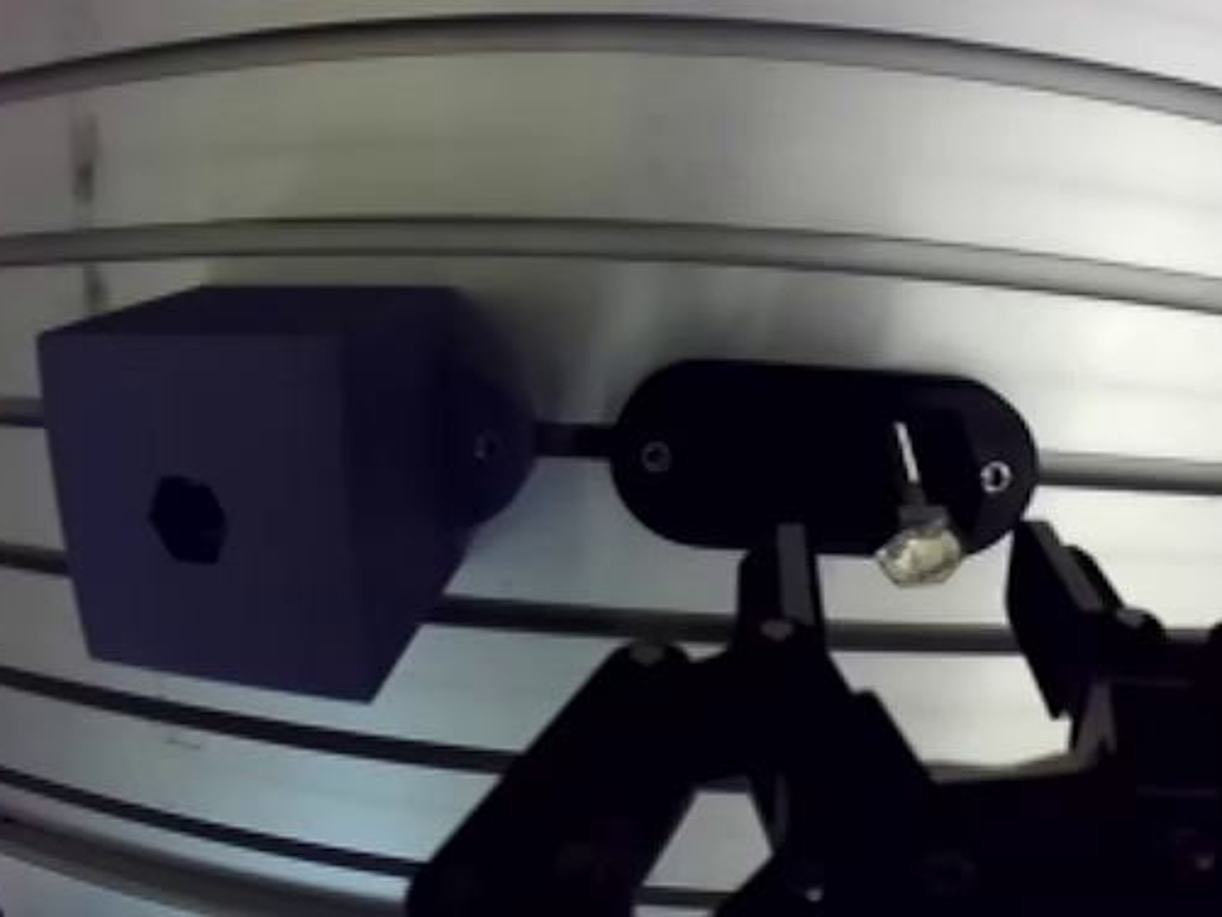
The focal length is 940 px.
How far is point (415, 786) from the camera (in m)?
0.264
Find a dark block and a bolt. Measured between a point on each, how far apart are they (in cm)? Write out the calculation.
Dark block: at (284, 391), depth ≈ 15.4 cm
Bolt: at (913, 542), depth ≈ 18.3 cm
Gap in the image plane ≈ 11.9 cm
Depth gap = 18.3 - 15.4 = 2.9 cm
Distance = sqrt(gap in the image plane^2 + depth gap^2) = sqrt(11.9^2 + 2.9^2) = 12.2 cm
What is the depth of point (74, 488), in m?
0.159
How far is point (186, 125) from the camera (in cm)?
20.3
